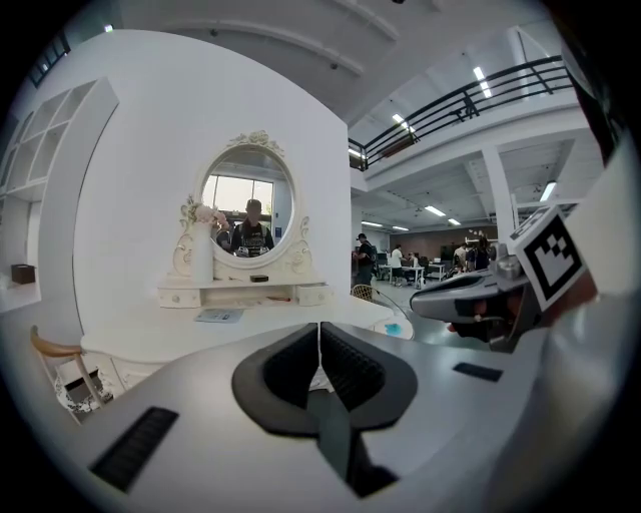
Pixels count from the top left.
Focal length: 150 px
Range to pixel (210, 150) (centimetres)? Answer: Approx. 53.5 cm.
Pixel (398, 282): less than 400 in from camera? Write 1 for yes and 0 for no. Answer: 1
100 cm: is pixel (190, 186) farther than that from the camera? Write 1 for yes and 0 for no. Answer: 0
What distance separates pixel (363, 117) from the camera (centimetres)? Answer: Approx. 293.0 cm.
